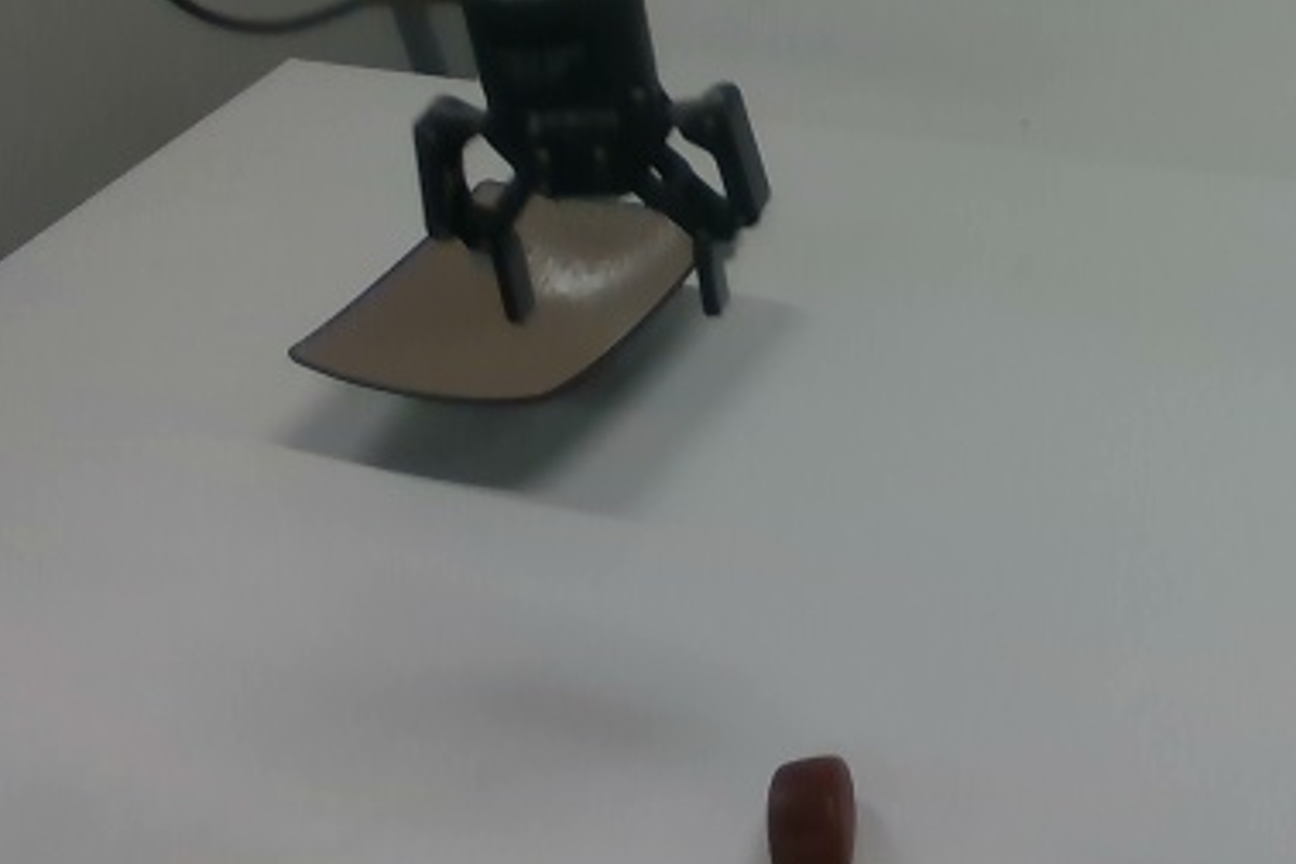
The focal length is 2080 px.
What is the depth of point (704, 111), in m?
0.885
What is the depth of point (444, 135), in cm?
90.6
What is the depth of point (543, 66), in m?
0.857
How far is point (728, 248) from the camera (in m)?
0.933
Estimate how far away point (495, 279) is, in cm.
94.5
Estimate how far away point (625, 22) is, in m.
0.868
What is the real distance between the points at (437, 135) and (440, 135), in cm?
0.2
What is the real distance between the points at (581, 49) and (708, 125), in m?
0.064
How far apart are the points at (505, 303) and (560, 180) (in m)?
0.072
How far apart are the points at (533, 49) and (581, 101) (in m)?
0.029
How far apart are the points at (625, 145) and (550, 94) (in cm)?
4.8
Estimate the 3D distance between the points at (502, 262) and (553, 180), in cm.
5.1
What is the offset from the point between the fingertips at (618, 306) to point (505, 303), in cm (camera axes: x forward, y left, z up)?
-0.7, 5.0, 0.2
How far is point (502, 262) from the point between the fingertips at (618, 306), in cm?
5.6
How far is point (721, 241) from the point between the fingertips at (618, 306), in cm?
6.7
